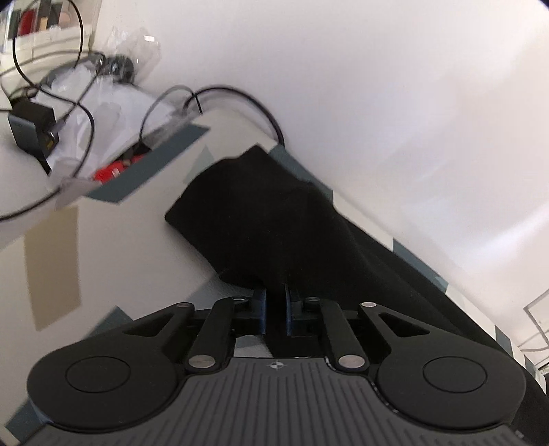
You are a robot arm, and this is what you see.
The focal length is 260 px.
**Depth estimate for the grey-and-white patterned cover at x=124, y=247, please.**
16.0 centimetres

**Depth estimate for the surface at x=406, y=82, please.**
19.9 centimetres

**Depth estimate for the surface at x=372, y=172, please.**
26.9 centimetres

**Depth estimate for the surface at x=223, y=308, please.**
9.1 centimetres

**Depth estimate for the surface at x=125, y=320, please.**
13.1 centimetres

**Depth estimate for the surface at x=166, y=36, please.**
25.2 centimetres

